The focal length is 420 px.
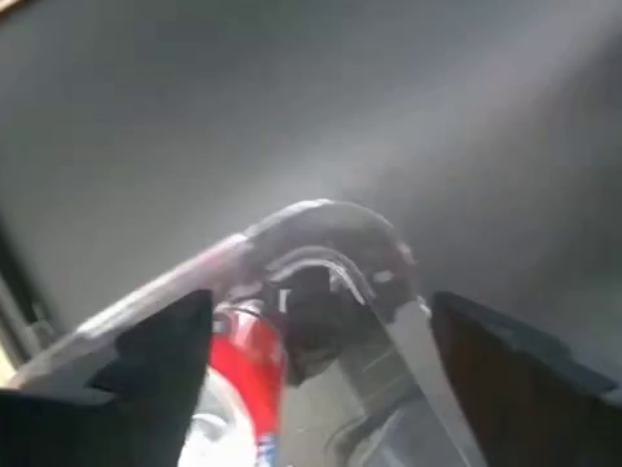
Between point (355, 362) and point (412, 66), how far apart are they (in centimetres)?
18.7

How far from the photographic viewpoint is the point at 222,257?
0.253 metres

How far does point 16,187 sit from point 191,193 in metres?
0.114

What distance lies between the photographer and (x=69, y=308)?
24.7cm

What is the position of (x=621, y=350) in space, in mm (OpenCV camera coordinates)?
(181, 69, 254)

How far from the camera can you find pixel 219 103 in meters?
0.265

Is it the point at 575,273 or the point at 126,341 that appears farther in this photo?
the point at 575,273

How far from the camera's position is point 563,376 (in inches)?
2.56

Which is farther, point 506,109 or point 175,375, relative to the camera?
point 506,109

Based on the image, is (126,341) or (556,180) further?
(556,180)

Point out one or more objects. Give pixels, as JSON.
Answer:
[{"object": "red can", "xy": [241, 376]}]

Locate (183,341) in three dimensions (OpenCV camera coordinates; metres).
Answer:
(-0.025, 0.021, 0.081)

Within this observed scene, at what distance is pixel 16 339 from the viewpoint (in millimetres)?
227

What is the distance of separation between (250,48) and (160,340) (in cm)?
24.1

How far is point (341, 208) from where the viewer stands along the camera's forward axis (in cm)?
25.9

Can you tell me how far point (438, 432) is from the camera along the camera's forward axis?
0.803 feet

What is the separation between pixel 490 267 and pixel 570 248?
50 millimetres

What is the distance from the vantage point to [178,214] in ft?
0.839
